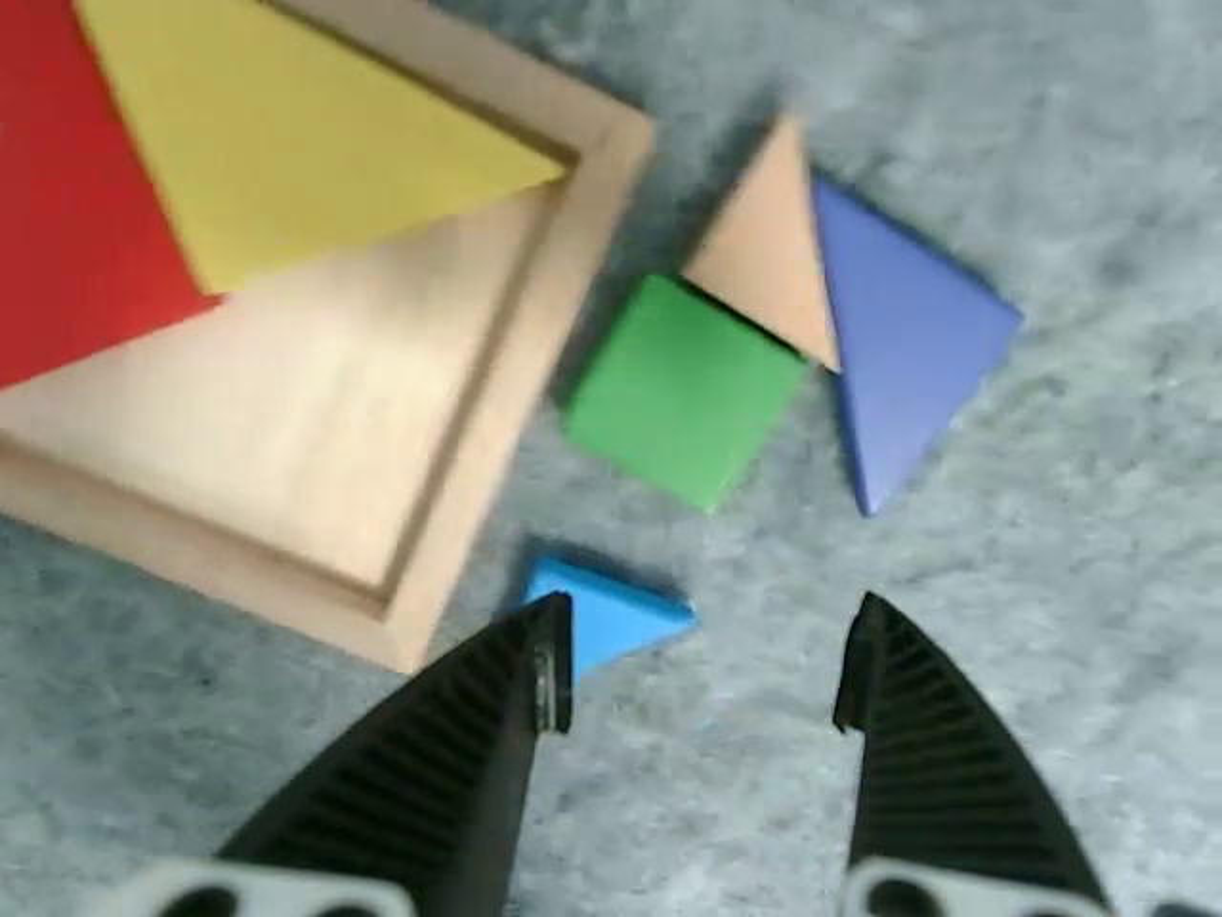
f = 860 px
Printed on a clear overhead transparency and flipped over, which side of the green square would the dark blue triangle located at (923, 329) show up on, left or right?
Left.
An arrow in the image starts at the dark blue triangle located at (923, 329) and ends at the green square. Ignoring vertical movement, which way does it point, right or left?
Left.
If a box is put right beside the tan triangle located at (757, 258) on its right-hand side in the picture, is it horizontally closer to the yellow triangle located at (287, 148) than the tan triangle located at (757, 258) is?
No.
If someone looked at this image through the back of the sheet, on which side of the tan triangle located at (757, 258) would they see the red triangle located at (96, 277), left or right?
Right.
If the camera were pointing due north, would the yellow triangle located at (287, 148) be east or west of the red triangle located at (96, 277)?
East.
